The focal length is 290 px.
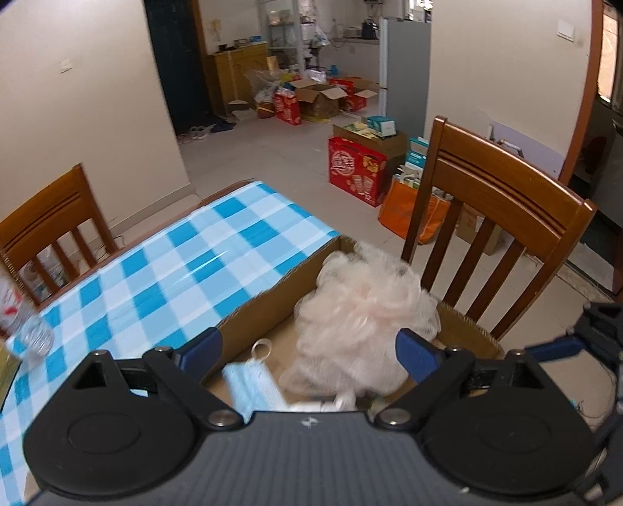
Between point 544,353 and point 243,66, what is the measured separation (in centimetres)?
395.1

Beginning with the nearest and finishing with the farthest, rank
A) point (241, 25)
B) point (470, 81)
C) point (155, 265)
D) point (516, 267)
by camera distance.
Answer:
point (155, 265)
point (470, 81)
point (516, 267)
point (241, 25)

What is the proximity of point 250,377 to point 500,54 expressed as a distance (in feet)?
5.433

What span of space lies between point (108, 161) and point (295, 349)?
193.1cm

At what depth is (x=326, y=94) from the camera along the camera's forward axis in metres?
2.801

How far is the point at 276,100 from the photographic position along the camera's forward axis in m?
3.011

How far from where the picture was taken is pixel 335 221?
1.747 metres

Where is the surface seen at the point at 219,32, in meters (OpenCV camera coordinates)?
(-1.189, -2.887, 2.873)

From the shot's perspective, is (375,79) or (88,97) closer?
(88,97)

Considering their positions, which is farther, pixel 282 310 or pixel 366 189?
pixel 366 189

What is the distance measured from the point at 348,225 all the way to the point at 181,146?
2271 millimetres

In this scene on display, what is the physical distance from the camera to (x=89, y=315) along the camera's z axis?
0.404 m

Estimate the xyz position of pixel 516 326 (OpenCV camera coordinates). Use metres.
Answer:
(0.999, 0.348, 1.137)

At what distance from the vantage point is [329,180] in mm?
2049

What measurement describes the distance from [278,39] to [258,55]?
0.485 metres

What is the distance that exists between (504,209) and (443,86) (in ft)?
4.128

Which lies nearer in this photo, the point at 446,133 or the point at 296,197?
the point at 446,133

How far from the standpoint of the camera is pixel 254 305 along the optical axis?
0.316 m

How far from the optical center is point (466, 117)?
135.2 cm

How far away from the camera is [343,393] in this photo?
25.3cm

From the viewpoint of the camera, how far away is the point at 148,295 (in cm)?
43.1

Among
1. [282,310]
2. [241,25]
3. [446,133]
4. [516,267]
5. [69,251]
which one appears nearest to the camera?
[282,310]

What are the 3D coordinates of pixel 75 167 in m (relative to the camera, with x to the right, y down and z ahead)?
(-0.651, -0.245, 0.585)
